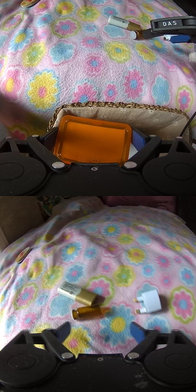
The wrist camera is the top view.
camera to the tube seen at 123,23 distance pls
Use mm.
Around 245mm.
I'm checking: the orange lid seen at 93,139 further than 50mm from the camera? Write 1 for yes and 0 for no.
1
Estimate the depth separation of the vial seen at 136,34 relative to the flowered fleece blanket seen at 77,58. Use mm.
Approximately 50mm.
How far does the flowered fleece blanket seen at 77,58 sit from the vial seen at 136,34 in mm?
153mm or so.
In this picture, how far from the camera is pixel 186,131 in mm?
Estimated at 168mm.
